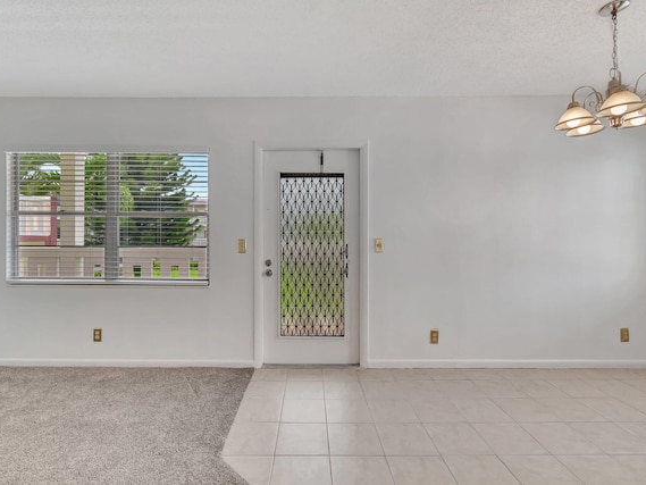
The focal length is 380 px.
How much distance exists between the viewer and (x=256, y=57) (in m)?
2.65

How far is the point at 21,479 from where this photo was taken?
1.80 m

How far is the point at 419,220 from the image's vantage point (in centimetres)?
342

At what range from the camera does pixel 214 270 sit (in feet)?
11.1

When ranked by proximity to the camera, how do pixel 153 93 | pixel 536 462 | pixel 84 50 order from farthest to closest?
pixel 153 93 > pixel 84 50 > pixel 536 462

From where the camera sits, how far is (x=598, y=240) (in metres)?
3.44

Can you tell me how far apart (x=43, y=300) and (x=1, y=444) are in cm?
157

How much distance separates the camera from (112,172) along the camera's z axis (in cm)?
340

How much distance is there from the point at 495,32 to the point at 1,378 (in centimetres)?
447

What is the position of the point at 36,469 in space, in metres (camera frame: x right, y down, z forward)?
(-1.45, 1.15, 1.88)

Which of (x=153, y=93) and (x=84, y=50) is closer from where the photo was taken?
(x=84, y=50)

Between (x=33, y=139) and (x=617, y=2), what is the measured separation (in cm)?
439

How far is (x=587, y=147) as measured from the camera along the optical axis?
3429mm

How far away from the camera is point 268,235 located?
3.46m

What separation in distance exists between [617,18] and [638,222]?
1982 millimetres

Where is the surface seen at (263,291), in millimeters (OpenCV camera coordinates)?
(-541, 445, 3443)

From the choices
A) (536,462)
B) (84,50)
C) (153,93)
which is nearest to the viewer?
(536,462)

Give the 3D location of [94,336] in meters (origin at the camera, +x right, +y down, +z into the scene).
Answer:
(-2.06, 0.85, 3.36)

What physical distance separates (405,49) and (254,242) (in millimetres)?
1933

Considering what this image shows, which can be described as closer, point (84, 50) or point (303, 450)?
point (303, 450)

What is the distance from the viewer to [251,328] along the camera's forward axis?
341 cm

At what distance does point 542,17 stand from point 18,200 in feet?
14.1

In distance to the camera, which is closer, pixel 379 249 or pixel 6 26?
pixel 6 26
